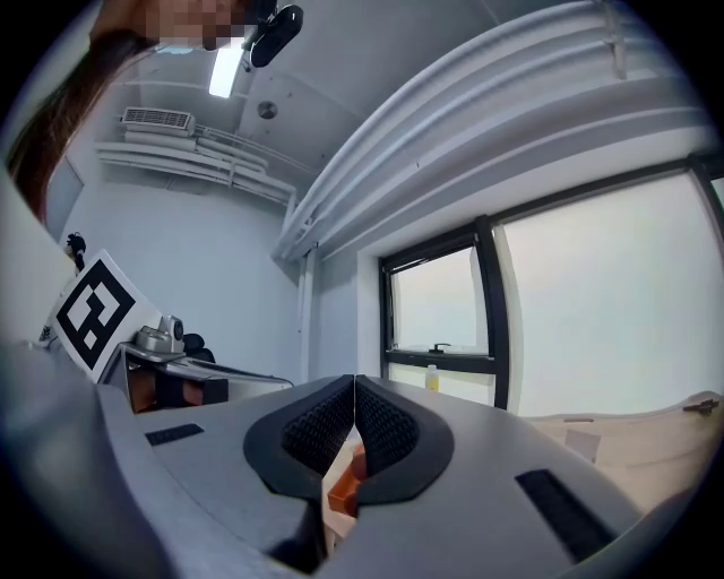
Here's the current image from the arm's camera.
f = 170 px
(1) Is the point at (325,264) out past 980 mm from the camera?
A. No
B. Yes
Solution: B
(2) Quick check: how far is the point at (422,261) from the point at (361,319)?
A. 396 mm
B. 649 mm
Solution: B
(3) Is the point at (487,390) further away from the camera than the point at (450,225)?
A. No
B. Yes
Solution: A
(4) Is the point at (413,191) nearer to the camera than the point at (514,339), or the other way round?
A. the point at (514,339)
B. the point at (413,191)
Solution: A
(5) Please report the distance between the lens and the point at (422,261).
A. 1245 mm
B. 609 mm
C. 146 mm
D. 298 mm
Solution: A
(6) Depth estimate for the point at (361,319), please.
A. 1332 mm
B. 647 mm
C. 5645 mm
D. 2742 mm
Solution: A
